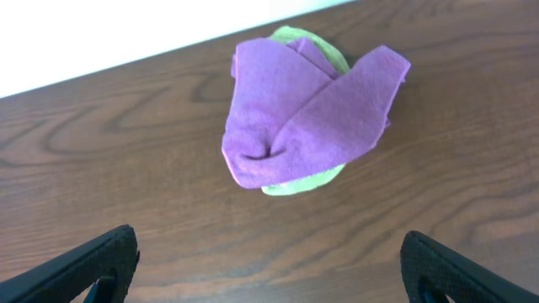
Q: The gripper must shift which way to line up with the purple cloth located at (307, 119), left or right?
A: From what I can see, right.
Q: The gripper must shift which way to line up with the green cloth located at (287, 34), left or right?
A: From what I can see, right.
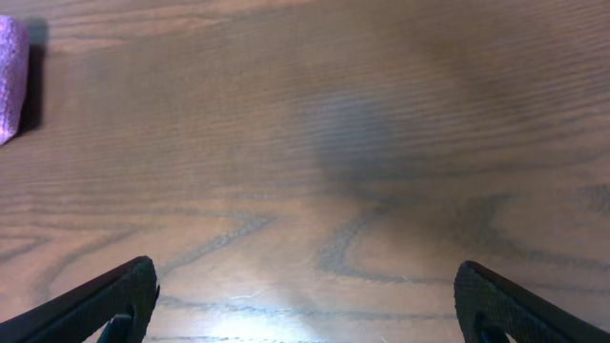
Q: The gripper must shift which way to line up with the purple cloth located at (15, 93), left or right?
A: From what I can see, left.
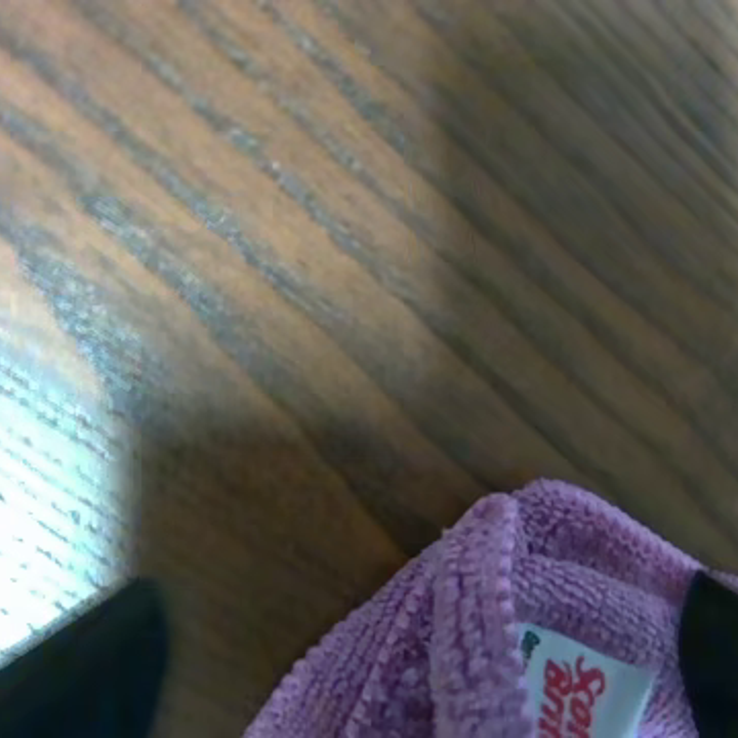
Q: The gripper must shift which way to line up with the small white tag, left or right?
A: From what I can see, right.
